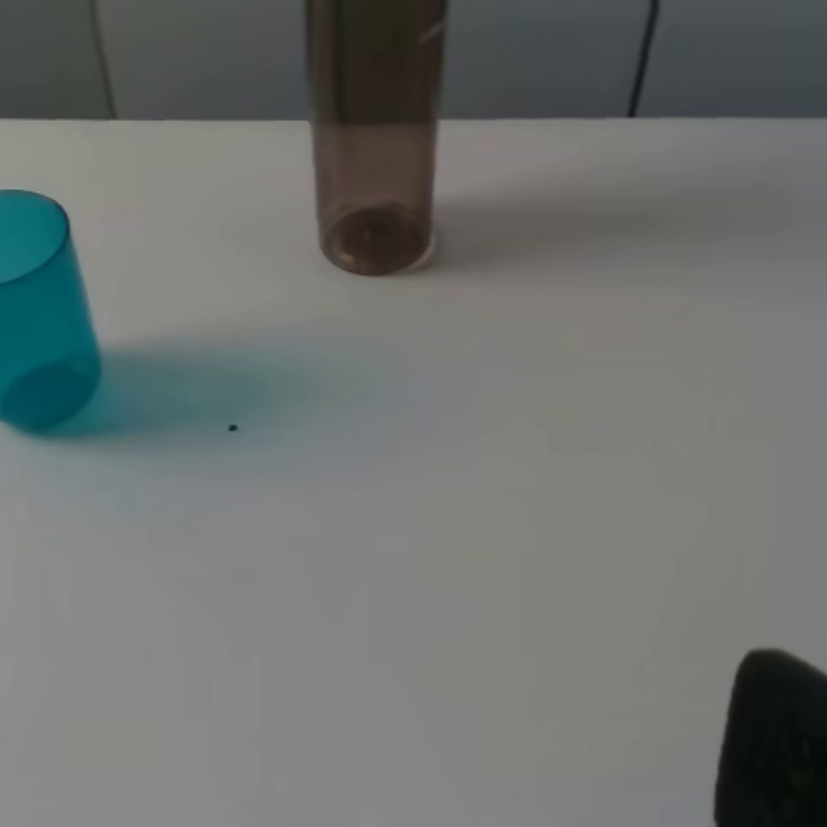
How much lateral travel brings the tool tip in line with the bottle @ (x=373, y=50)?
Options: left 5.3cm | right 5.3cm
right 5.3cm
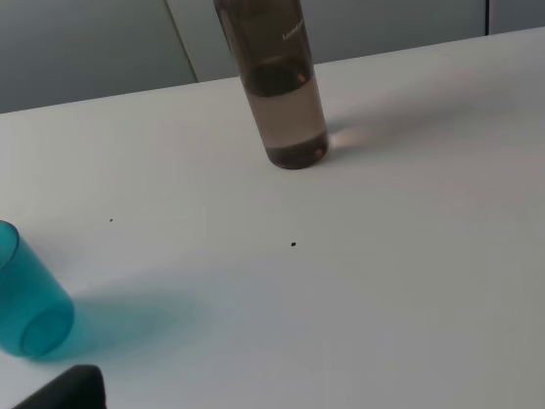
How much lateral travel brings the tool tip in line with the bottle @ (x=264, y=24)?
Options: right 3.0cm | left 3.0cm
left 3.0cm
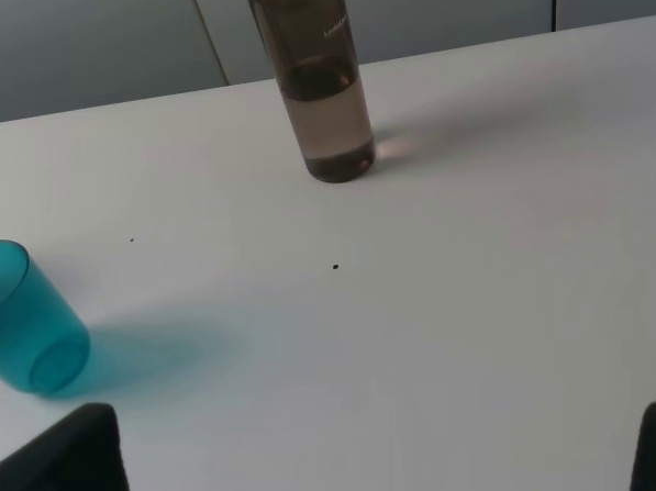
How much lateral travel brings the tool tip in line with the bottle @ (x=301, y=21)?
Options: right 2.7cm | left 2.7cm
left 2.7cm
